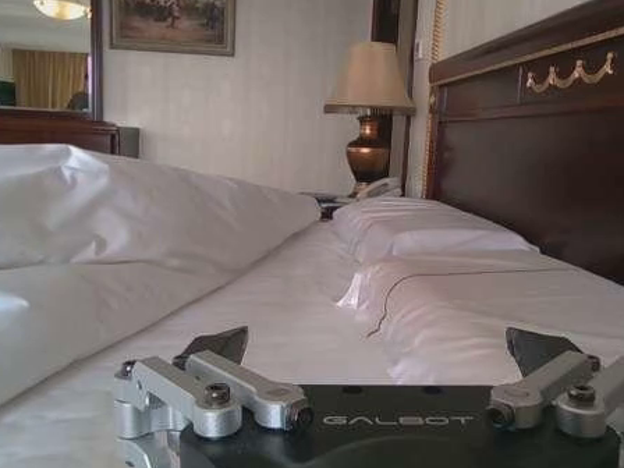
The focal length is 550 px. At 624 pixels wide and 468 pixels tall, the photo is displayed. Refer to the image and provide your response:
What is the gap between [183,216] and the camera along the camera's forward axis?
3.281 feet

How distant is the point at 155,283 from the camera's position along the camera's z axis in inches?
35.61

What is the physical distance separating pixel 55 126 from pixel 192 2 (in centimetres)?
119.8

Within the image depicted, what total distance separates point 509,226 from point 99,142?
8.582ft

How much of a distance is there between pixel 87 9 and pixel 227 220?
9.988ft

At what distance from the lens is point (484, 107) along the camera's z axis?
160.6 centimetres

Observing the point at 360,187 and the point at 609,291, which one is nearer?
the point at 609,291

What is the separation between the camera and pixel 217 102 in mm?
3732

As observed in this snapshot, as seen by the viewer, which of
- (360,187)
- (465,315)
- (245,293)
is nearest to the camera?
(465,315)

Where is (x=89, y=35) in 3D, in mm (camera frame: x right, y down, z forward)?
(-1426, -1282, 3558)

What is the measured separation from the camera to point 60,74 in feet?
11.793

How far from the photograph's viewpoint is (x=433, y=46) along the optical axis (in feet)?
7.407

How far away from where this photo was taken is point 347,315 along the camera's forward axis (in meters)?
0.989

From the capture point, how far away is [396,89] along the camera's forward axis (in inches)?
95.96

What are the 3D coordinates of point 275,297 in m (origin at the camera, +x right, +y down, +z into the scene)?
(-0.071, 0.125, 1.093)

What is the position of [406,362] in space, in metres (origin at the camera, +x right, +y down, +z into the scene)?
(0.124, 0.169, 0.715)

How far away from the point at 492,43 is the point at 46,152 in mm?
1195

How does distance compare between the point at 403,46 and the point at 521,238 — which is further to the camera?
the point at 403,46

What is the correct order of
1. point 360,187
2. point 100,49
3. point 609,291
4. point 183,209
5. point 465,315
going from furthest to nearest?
point 100,49, point 360,187, point 183,209, point 609,291, point 465,315

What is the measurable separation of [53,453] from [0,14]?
12.296 feet

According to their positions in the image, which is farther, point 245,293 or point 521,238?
point 521,238

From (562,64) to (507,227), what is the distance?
1.569 ft

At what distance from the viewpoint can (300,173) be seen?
3.861m
